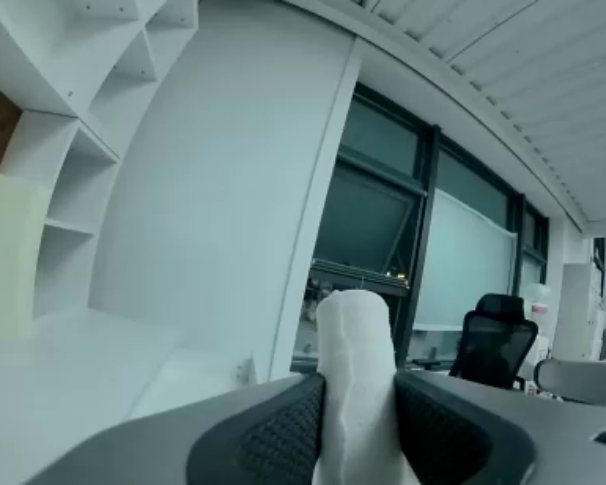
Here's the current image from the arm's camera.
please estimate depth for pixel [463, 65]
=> approx. 1.364 metres
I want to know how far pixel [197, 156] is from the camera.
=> approx. 1.059 metres
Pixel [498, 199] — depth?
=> approx. 2.172 metres
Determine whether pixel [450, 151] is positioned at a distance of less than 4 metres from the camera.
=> yes
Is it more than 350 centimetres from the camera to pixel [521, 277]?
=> no
